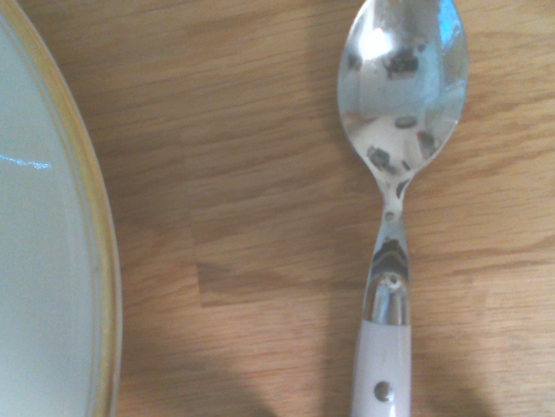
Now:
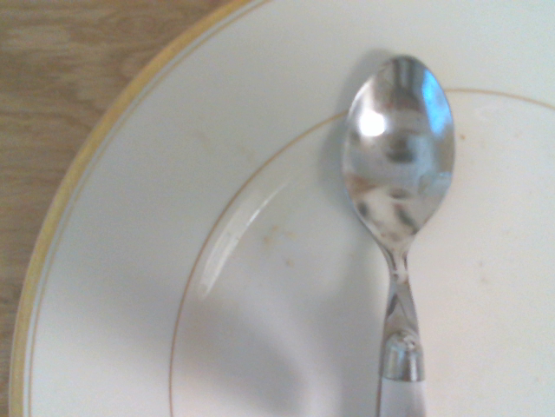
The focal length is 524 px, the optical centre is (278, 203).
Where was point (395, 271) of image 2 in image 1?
moved
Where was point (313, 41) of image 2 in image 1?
out of view
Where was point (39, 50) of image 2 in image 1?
out of view
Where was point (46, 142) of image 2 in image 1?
out of view
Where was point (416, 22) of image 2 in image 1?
out of view
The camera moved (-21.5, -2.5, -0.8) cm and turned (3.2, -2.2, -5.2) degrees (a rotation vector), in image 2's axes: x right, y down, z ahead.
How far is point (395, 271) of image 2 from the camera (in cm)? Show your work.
Same point in image 1: it moved, so can't triangulate
Depth by eye: about 16.1 cm
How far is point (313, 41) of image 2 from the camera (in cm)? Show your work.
Same point in image 1: out of view, so can't triangulate
Depth by eye: about 16.8 cm
